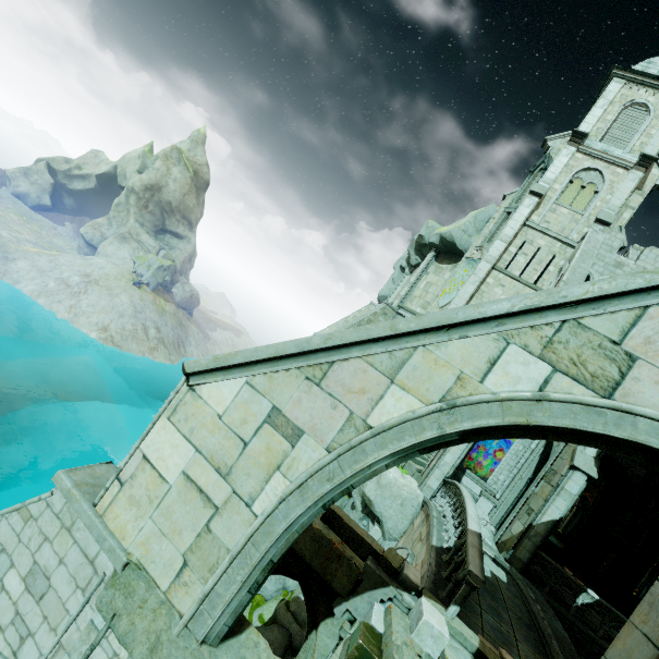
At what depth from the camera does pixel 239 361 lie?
4315 mm

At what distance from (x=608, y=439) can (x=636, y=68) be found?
34.1m

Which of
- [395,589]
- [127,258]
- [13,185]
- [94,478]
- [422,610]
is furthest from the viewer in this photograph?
[13,185]

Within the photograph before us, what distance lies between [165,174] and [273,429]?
64.8 m

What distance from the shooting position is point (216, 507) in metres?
4.13

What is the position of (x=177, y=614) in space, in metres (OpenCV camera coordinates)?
(-1.74, 3.26, 3.97)

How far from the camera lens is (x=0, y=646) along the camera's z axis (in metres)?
4.49

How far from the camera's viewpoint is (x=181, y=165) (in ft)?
191

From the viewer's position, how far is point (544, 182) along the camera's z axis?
2313 cm

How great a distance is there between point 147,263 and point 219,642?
5550 centimetres

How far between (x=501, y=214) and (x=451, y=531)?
21212 mm

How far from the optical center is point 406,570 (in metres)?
7.47

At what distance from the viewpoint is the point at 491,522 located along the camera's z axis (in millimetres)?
19611

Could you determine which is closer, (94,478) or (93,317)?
(94,478)

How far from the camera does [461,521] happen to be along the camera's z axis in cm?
1022

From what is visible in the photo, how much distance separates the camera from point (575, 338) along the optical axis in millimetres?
3524

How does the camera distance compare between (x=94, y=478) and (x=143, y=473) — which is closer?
(x=143, y=473)

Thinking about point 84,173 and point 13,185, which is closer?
point 13,185

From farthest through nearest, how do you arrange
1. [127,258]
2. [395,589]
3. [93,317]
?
[127,258] → [93,317] → [395,589]

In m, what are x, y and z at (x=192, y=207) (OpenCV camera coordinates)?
(-24.40, -21.64, 61.43)

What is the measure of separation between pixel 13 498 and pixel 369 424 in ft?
77.9

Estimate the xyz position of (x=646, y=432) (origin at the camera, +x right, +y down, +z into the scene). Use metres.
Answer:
(2.87, 0.94, 3.22)

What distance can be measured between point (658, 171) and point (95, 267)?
57.6 meters
